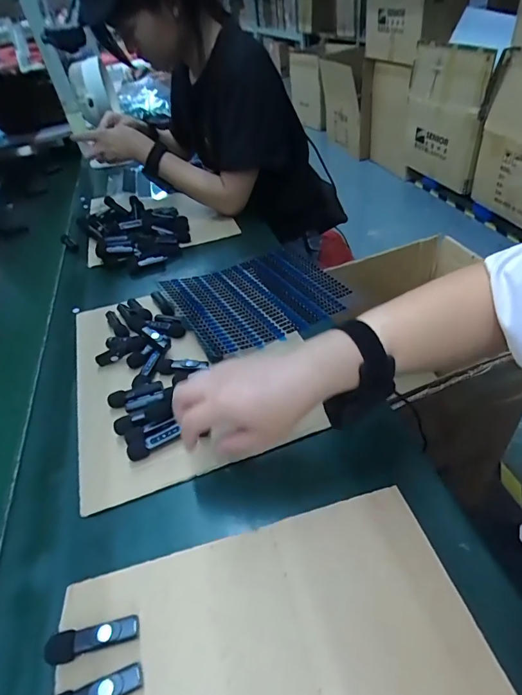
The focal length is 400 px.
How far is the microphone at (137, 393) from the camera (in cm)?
46.3
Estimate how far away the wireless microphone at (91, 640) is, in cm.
29.3
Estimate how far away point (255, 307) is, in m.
0.593
